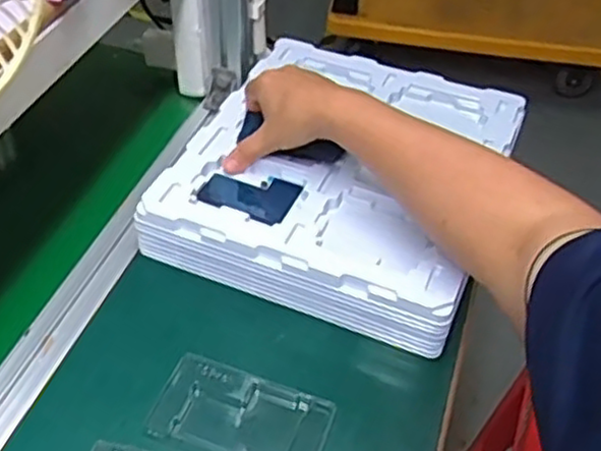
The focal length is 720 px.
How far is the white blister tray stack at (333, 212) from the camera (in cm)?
68.9
